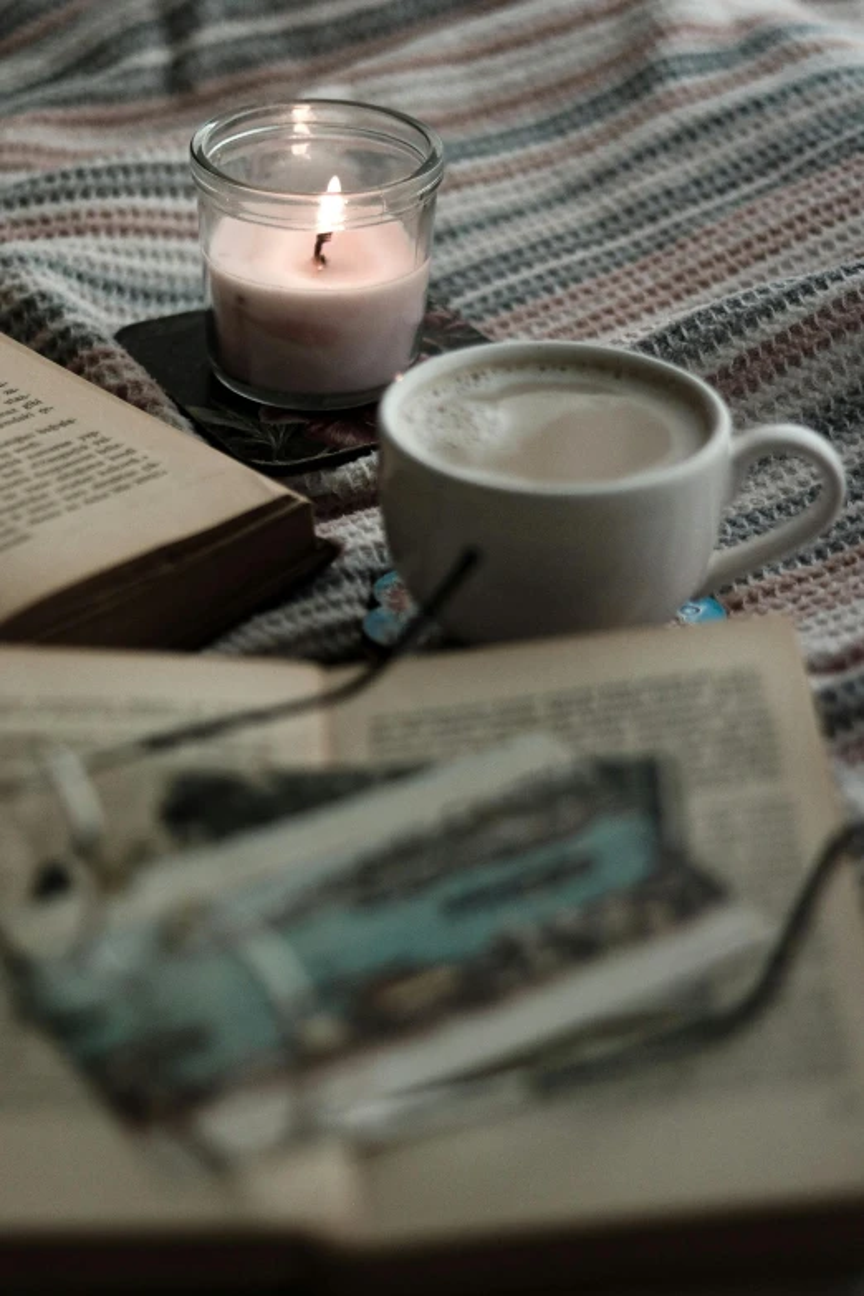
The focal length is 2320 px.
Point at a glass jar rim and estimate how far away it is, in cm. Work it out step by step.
Position in the image: (262, 192)
Edge pixels: (189, 149), (441, 156)
Size in pixels = sqrt((441 - 189)**2 + (156 - 149)**2) = 252 px
Real size ~ 7.9 cm
Distance from the camera = focal length * real size / size in pixels = 2320 * 7.9 / 252 = 72.7 cm
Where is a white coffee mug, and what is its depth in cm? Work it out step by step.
Position in the image: (581, 522)
Edge pixels: (386, 515), (843, 499)
Size in pixels = sqrt((843 - 386)**2 + (515 - 499)**2) = 457 px
Real size ~ 11.4 cm
Distance from the camera = focal length * real size / size in pixels = 2320 * 11.4 / 457 = 57.9 cm
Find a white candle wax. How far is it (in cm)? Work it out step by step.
Position in the image: (315, 307)
Edge pixels: (212, 300), (422, 313)
Size in pixels = sqrt((422 - 212)**2 + (313 - 300)**2) = 210 px
Real size ~ 6.6 cm
Distance from the camera = focal length * real size / size in pixels = 2320 * 6.6 / 210 = 72.9 cm
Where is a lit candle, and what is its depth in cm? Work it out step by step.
Position in the image: (315, 249)
Edge pixels: (308, 408), (321, 103)
Size in pixels = sqrt((321 - 308)**2 + (408 - 103)**2) = 305 px
Real size ~ 9.6 cm
Distance from the camera = focal length * real size / size in pixels = 2320 * 9.6 / 305 = 73.0 cm
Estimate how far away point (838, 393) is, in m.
0.73
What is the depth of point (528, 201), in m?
0.87
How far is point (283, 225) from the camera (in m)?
0.72
